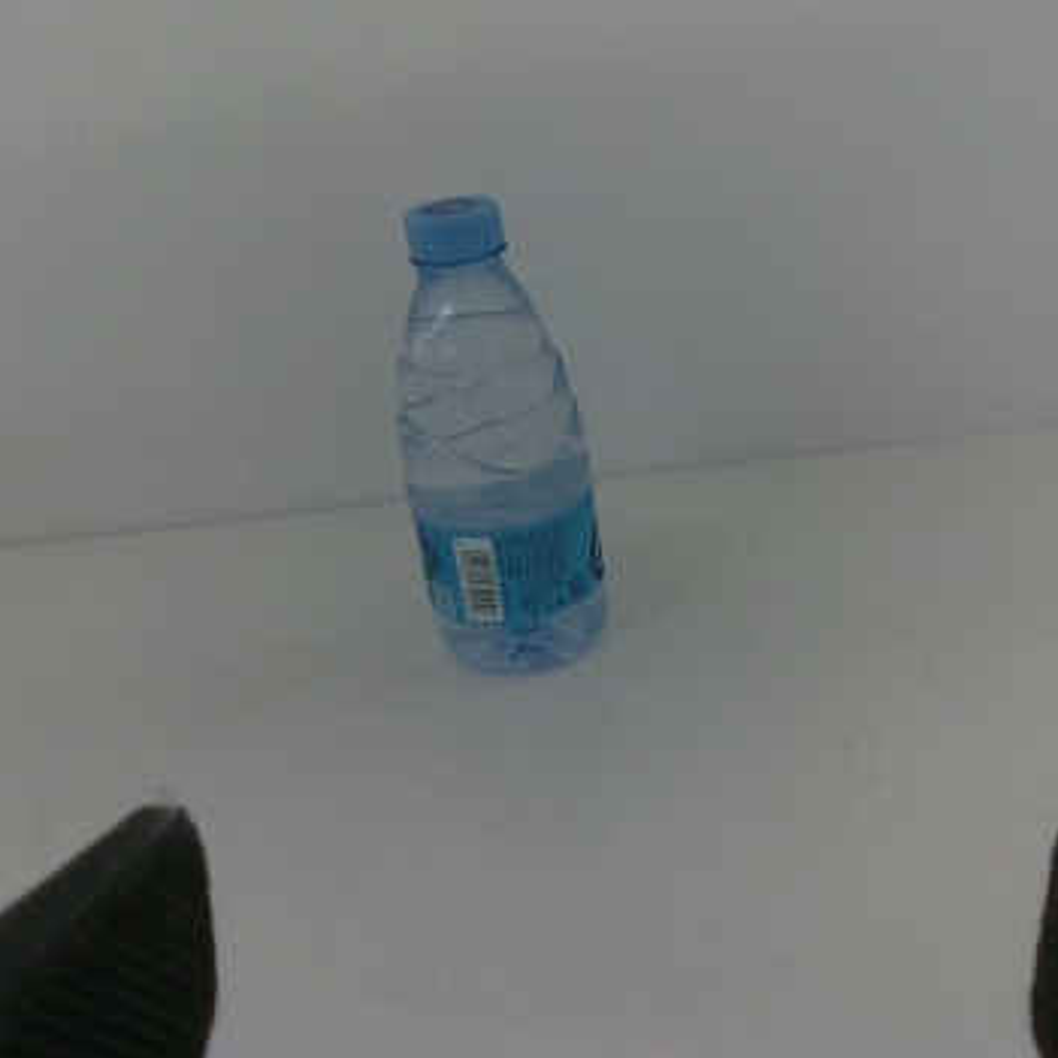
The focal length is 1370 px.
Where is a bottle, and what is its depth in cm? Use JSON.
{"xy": [488, 412], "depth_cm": 44.9}
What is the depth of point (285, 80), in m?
0.570
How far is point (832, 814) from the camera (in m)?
0.399
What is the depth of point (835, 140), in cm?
57.0
